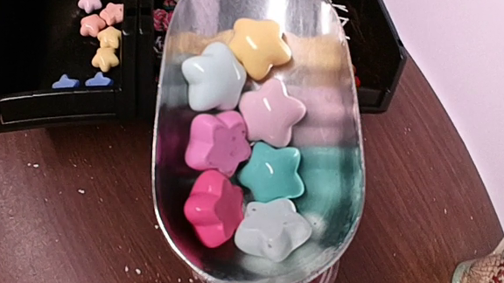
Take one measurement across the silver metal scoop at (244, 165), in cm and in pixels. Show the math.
Actual size ≈ 6.1 cm
Endpoints: (152, 165), (363, 165)
Size in pixels = 363 − 152 = 211 px
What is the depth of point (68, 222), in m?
0.207
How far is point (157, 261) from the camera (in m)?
0.226
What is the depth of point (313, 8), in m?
0.104
